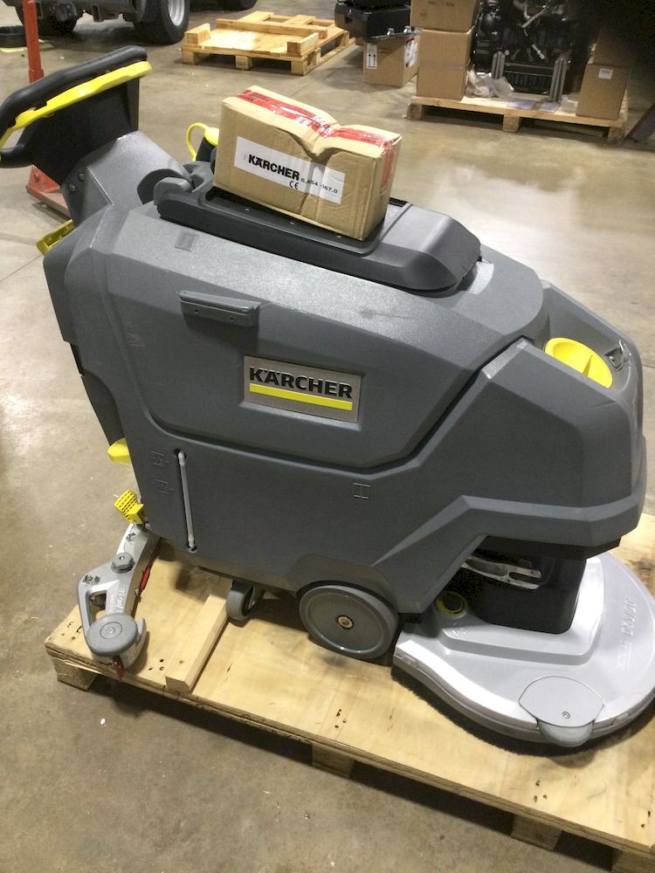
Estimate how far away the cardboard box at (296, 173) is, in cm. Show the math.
Endpoints: (218, 134), (390, 193)
True size ≈ 27.1 cm
Apparent size = √((390 - 218)² + (193 - 134)²) = 182 px
Focal length ≈ 780 px
Distance from the camera = focal length × true size / apparent size = 780 × 27.1 / 182 = 116.1 cm
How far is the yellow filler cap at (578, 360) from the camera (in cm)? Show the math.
Endpoints: (547, 342), (612, 380)
True size ≈ 12.0 cm
Apparent size = √((612 - 547)² + (380 - 342)²) = 75 px
Distance from the camera = focal length × true size / apparent size = 780 × 12.0 / 75 = 124.8 cm
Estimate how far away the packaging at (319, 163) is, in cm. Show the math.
Endpoints: (219, 133), (391, 192)
True size ≈ 27.0 cm
Apparent size = √((391 - 219)² + (192 - 133)²) = 182 px
Distance from the camera = focal length × true size / apparent size = 780 × 27.0 / 182 = 115.7 cm
